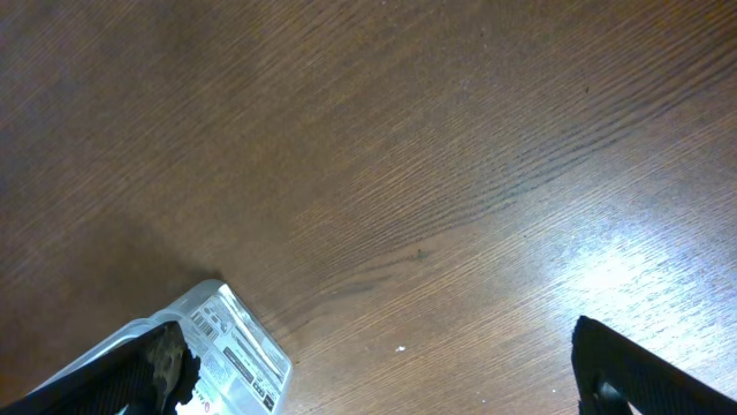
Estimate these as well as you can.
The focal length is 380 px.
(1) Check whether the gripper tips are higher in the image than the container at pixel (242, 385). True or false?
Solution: true
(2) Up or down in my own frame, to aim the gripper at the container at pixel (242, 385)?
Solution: down
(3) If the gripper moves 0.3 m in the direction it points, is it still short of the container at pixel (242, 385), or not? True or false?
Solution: false
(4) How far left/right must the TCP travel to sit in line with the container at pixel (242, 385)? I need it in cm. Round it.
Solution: 8 cm left
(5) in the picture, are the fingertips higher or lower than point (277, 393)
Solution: higher
